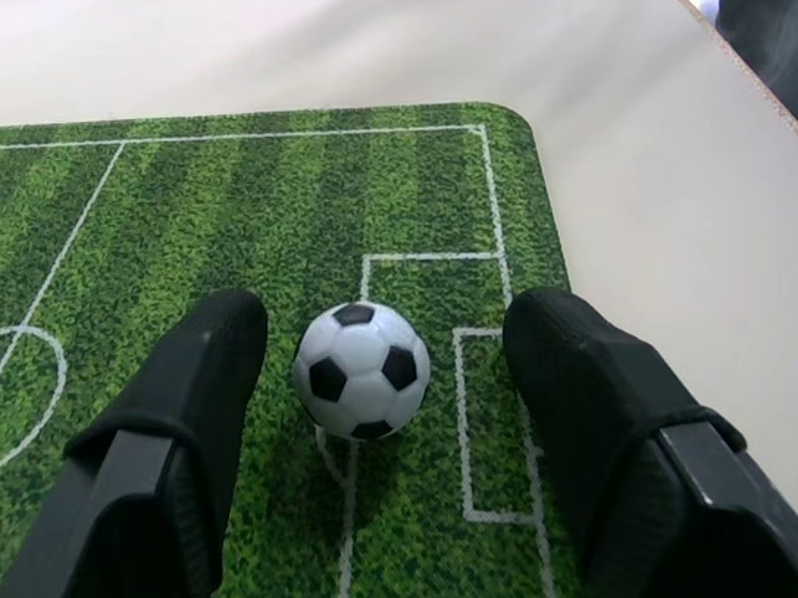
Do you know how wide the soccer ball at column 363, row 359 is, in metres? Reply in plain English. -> The real width of the soccer ball at column 363, row 359 is roughly 0.023 metres.
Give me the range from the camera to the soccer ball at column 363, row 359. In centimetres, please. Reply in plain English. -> The soccer ball at column 363, row 359 appears at a camera distance of 9.5 centimetres.
